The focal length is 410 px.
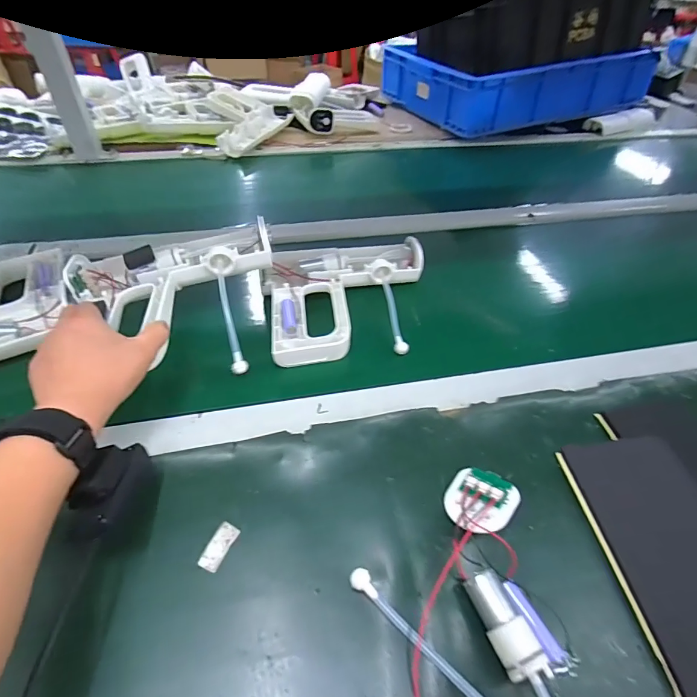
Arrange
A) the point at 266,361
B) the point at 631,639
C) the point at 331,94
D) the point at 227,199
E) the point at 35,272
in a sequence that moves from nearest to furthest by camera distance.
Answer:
the point at 631,639 < the point at 266,361 < the point at 35,272 < the point at 227,199 < the point at 331,94

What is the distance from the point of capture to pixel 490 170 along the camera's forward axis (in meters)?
1.118

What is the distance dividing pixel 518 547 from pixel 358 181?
0.941 meters

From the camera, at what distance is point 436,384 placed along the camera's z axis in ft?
1.414

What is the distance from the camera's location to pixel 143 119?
839 millimetres

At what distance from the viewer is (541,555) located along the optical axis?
32.0 cm

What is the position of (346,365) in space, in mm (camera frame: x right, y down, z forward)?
(-2, 19, 474)

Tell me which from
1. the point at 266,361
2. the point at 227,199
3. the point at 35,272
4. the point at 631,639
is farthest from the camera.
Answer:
the point at 227,199

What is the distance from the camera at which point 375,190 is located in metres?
1.104

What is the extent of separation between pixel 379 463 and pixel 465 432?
0.091 metres

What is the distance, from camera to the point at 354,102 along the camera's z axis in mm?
1035

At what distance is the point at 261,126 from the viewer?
0.890 meters

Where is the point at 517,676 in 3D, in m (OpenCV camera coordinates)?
(0.103, 0.200, 0.251)

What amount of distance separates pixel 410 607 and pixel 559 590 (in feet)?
0.372

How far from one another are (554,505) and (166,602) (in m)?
0.308

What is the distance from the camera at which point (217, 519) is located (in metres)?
0.328

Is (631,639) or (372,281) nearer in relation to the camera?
(631,639)

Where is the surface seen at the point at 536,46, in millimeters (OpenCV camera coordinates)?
(405, -650, 885)

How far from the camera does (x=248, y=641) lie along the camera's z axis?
0.275 m

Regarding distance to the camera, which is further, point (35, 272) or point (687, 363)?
point (35, 272)

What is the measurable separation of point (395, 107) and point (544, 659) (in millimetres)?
1197

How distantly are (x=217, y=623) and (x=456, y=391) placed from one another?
28.2 centimetres
